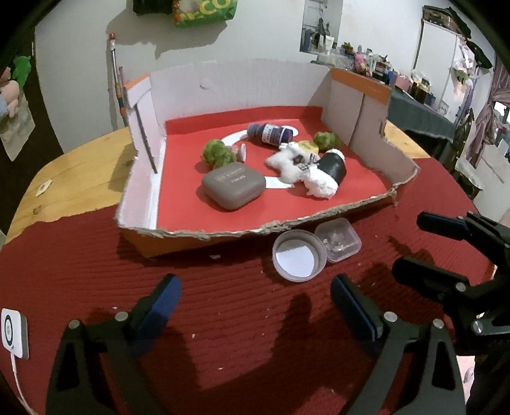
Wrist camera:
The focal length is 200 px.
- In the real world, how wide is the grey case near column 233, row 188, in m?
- Approximately 0.048 m.
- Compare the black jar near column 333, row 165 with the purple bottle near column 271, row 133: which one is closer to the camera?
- The closer one is the black jar.
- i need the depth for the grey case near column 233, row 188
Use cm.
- Approximately 15.8 cm.
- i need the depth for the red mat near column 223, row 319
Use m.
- Maybe 0.119 m.
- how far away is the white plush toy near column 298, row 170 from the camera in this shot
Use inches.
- Around 7.5 in.
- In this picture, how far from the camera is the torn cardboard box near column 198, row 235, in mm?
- Estimated at 106 mm.
